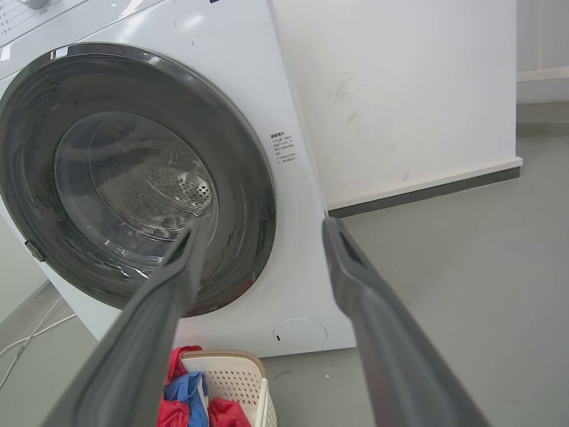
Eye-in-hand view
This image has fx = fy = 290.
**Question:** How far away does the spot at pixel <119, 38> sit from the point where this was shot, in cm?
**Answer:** 37.7

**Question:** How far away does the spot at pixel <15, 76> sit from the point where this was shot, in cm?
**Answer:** 37.2

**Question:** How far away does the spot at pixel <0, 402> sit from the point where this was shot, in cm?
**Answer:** 80.3

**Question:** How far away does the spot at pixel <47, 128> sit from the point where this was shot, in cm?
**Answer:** 42.5

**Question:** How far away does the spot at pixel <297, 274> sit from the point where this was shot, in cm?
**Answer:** 55.7

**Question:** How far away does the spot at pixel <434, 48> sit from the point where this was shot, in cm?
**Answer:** 88.3

